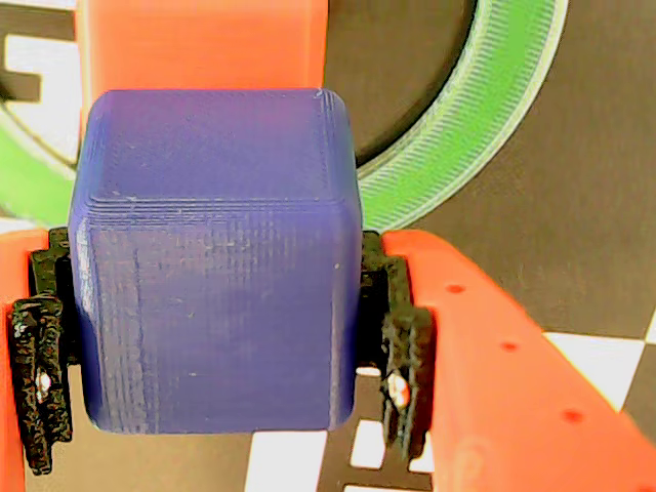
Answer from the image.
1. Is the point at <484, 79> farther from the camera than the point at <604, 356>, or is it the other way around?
The point at <604, 356>.
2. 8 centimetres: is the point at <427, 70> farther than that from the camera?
Yes.
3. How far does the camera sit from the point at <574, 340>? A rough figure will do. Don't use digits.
Thirteen centimetres.
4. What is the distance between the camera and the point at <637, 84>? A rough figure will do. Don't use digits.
Eleven centimetres.
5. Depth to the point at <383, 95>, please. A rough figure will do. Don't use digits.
Eleven centimetres.
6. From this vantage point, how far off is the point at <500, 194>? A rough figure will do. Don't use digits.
Twelve centimetres.
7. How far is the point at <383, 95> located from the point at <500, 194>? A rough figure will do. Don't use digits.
Three centimetres.
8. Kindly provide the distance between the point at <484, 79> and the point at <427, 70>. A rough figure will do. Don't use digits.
One centimetre.
